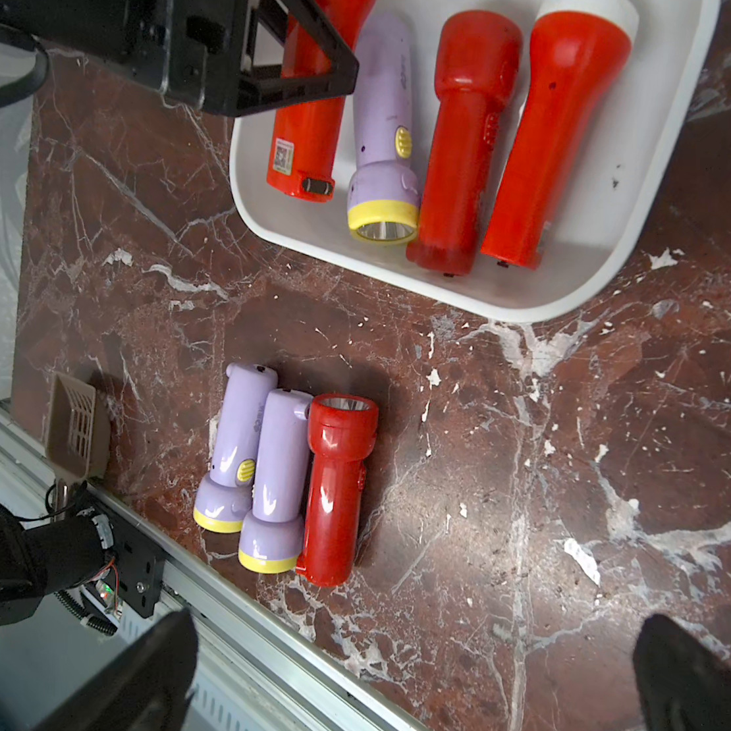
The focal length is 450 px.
[request] is the lilac flashlight seen at <222, 505> left of the jaws
[reply] yes
[request] how far ahead along the gripper direction is the lilac flashlight seen at <222, 505>
Round it. Say it as you would aloud.
[reply] twenty centimetres
[request] Looking at this frame, should the TCP go left to align with the red flashlight seen at <344, 417>?
[reply] yes
[request] What is the depth gap between the gripper fingertips and the red flashlight seen at <344, 417>, along the approach direction only? Round it. Say it as you would aloud.
[reply] eighteen centimetres
